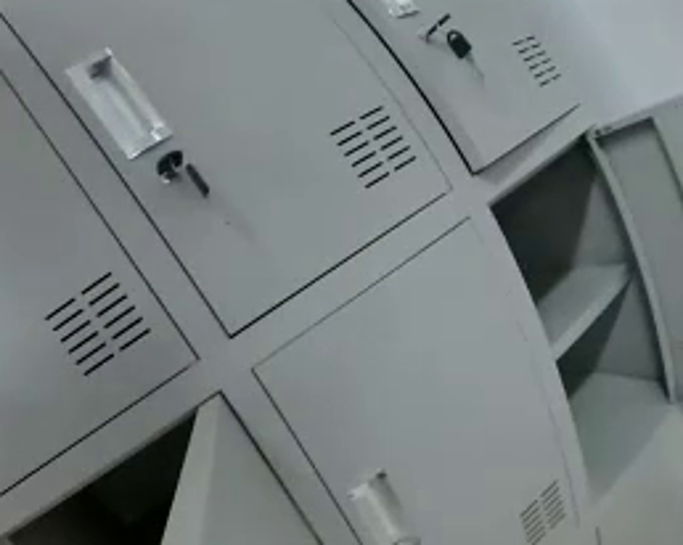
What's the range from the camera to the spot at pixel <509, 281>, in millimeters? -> About 440 millimeters
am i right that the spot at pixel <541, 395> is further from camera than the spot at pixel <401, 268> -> Yep
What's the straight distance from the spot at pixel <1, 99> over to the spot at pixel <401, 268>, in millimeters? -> About 385 millimeters
